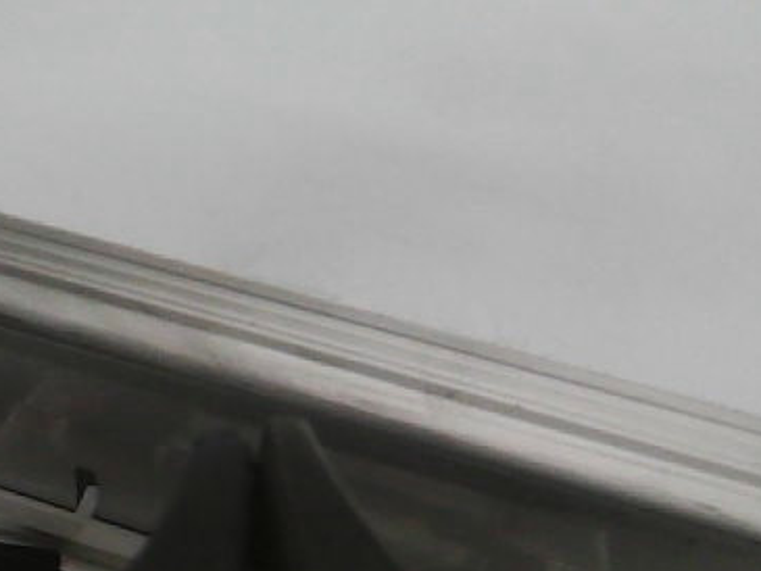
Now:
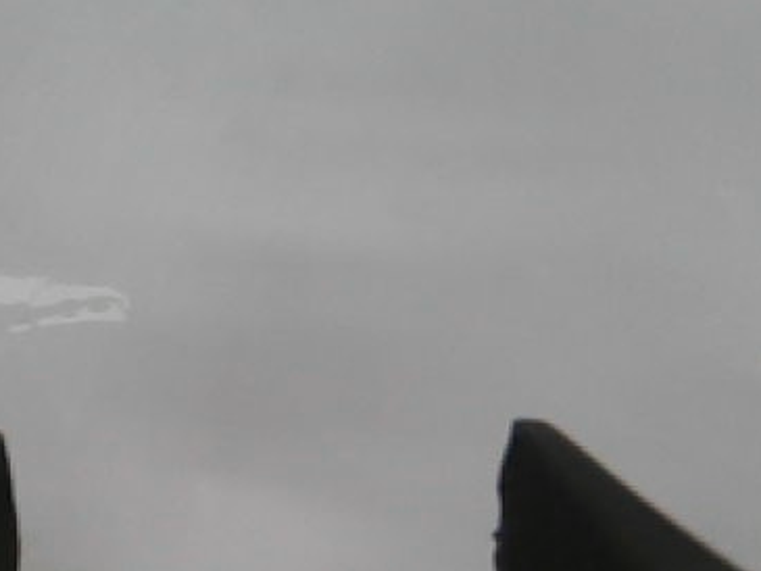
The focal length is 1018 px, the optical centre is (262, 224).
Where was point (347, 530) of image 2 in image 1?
[64, 72]
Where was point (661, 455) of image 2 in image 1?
[409, 0]
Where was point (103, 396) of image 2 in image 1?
out of view
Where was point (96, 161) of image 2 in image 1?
out of view
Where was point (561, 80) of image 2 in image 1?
out of view
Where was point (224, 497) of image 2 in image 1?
out of view
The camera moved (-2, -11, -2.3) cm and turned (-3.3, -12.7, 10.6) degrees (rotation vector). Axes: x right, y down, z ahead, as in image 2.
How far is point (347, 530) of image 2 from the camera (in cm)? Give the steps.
Same point in image 1: (64, 72)
Lens distortion: small
Corrected for the turn = (64, 72) rotated by (3.3, 12.7, -10.6) degrees = (261, 33)
Shift in y = 33 - 530 = -497 px
Pixels from centre = 33 - 224 = -191 px
Depth = (focal length * move down - pixels from centre * move ahead) / shift = (1018 * (-11) - (-191) * (-2.3)) / (-497) = (-11198 - 439.3) / (-497) = -11637.3 / (-497) = 23.4 cm
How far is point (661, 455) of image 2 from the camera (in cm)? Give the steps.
Same point in image 1: (409, 0)
Lens distortion: small
Corrected for the turn = (409, 0) rotated by (3.3, 12.7, -10.6) degrees = (600, -123)
Shift in y = -123 - 455 = -578 px
Pixels from centre = -123 - 224 = -347 px
Depth = (focal length * move down - pixels from centre * move ahead) / shift = (1018 * (-11) - (-347) * (-2.3)) / (-578) = (-11198 - 798.1) / (-578) = -11996.1 / (-578) = 20.8 cm
